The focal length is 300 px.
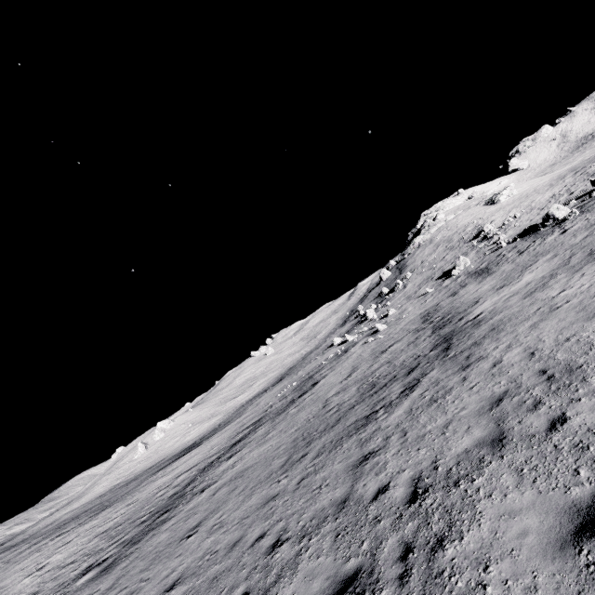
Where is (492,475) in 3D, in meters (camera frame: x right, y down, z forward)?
(3.78, 3.45, 5.77)

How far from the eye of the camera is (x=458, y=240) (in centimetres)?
5650

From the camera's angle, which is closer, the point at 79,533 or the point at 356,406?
the point at 356,406

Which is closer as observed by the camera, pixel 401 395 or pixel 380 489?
pixel 380 489

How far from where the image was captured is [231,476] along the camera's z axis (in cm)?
1597

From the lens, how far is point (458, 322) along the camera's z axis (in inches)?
679

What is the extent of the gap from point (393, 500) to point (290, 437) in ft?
33.4

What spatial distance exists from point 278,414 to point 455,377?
54.7 ft

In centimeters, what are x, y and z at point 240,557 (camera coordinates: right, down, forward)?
(-161, 731, 837)

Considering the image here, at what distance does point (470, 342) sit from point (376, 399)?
4839mm

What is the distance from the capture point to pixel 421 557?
5.07 m

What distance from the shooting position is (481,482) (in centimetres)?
579

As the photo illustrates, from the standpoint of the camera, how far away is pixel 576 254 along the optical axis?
15461mm

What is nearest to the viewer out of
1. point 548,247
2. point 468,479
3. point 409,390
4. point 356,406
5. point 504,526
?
point 504,526

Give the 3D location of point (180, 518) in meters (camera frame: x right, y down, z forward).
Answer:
(-5.73, 10.85, 14.62)

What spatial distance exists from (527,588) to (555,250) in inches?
831

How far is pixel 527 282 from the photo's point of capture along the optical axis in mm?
16281

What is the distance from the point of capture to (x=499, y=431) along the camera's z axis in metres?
6.78

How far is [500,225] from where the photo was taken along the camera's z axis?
45.2 meters

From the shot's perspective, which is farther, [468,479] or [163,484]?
[163,484]

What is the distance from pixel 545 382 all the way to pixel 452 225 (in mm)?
75651

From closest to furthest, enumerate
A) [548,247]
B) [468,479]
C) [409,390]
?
[468,479] < [409,390] < [548,247]

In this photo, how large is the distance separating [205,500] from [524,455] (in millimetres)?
14576
